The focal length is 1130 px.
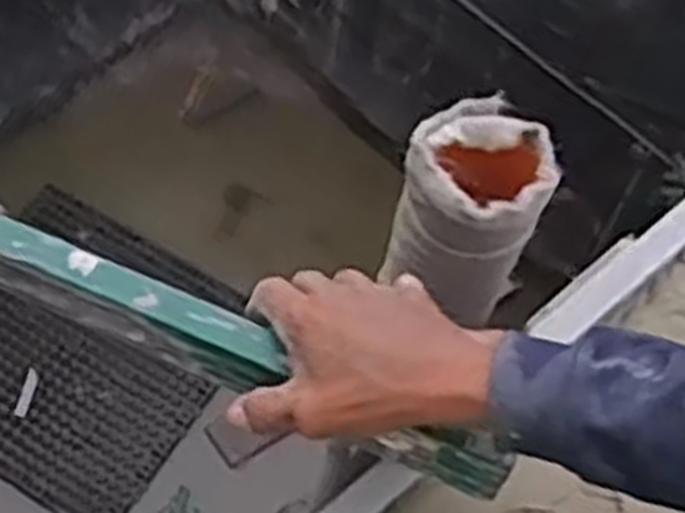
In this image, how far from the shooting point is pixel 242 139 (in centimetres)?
217.9

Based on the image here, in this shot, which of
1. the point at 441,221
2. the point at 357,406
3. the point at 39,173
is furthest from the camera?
the point at 39,173

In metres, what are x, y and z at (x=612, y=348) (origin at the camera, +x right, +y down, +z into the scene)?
(0.121, 0.042, 0.524)

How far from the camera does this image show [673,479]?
510 mm

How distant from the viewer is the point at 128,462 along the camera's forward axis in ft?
5.99

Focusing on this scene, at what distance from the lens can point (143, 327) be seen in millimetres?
637

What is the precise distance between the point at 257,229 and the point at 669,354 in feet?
5.49

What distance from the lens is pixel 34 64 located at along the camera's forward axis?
2.04 meters

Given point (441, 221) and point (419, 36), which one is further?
point (419, 36)

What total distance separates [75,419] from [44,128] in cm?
58.6

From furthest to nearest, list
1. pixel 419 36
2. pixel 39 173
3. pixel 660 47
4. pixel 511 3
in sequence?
1. pixel 39 173
2. pixel 419 36
3. pixel 511 3
4. pixel 660 47

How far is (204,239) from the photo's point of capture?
2137 millimetres

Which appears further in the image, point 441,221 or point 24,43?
point 24,43

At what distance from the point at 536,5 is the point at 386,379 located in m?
1.20

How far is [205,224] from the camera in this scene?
213.8 cm

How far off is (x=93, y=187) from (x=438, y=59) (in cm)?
69.0

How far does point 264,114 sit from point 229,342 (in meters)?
1.61

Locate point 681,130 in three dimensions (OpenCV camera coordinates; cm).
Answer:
(45.0, -16.7, 156.9)

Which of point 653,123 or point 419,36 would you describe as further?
point 419,36

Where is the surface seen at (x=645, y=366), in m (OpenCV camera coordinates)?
(0.132, 0.048, 0.509)

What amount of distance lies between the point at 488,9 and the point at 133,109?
76.3cm

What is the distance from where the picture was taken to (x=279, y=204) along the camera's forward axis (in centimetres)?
216.0

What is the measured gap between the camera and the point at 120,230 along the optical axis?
2049mm
